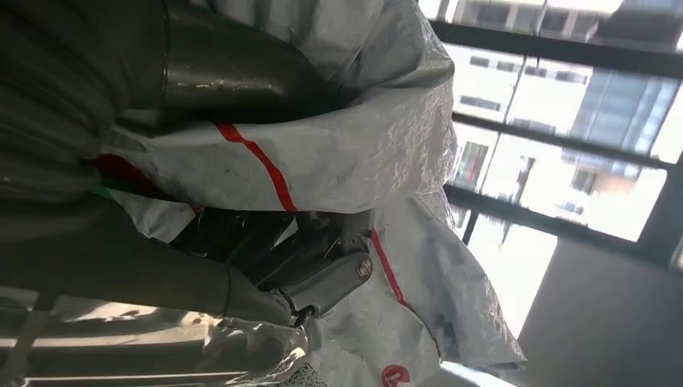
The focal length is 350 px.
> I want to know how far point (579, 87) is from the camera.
about 2.45 meters
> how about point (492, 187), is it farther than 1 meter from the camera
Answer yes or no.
yes
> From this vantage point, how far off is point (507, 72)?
about 2.69 meters
